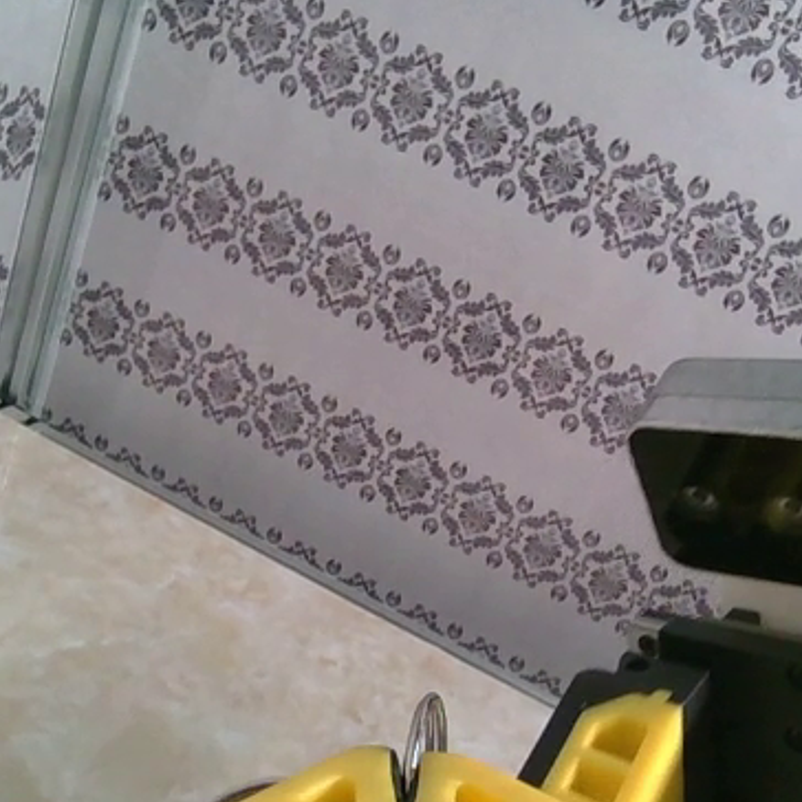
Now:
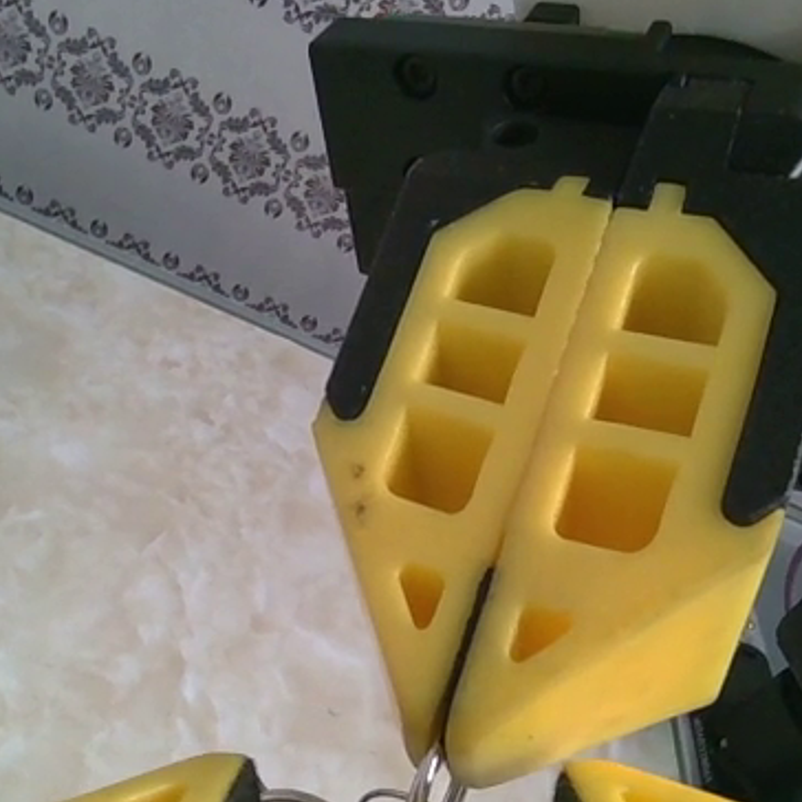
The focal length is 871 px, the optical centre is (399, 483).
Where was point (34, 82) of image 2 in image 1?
[239, 415]
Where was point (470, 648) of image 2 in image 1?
moved
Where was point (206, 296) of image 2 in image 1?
[362, 601]
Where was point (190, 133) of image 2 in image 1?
[363, 459]
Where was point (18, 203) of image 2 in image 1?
[209, 511]
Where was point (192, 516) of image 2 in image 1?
out of view
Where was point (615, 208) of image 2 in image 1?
moved
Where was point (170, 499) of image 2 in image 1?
hidden
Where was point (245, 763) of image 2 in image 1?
on the gripper
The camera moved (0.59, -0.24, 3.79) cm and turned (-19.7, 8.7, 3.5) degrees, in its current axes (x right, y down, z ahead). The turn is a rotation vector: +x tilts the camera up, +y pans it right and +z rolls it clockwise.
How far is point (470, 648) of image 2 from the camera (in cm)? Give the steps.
In image 1: it moved, so can't triangulate
Depth ≈ 8.7 cm
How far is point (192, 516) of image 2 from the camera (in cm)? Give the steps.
In image 1: out of view, so can't triangulate
Depth ≈ 46.7 cm
